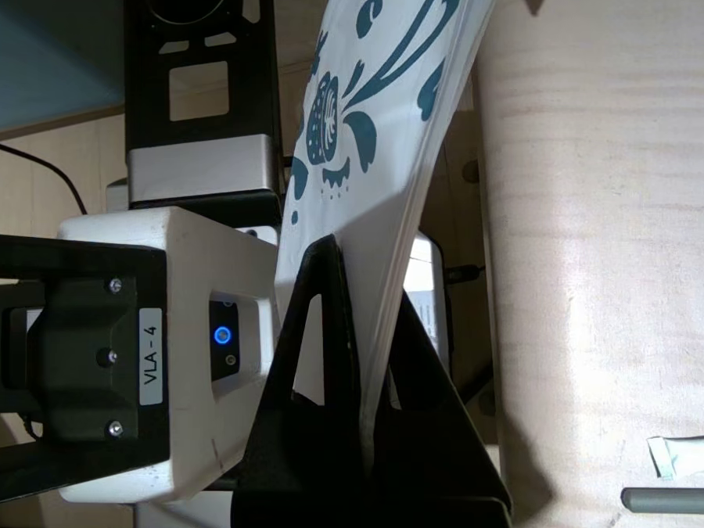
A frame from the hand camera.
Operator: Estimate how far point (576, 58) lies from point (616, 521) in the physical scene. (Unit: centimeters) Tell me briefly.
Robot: Around 24 cm.
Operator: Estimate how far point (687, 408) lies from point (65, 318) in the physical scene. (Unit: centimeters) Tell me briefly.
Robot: Around 30 cm.
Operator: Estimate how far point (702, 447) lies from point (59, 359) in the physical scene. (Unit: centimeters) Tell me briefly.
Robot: Around 29 cm.
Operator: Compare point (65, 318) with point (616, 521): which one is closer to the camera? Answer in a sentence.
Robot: That's point (65, 318).
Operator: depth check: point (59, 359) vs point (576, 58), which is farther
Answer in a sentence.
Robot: Point (576, 58) lies farther out.
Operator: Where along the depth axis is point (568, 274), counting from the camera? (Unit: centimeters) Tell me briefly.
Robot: Roughly 28 cm from the viewpoint.
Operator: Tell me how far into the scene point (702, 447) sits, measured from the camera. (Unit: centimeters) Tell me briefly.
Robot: Roughly 25 cm from the viewpoint.
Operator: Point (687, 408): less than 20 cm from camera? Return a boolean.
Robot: false
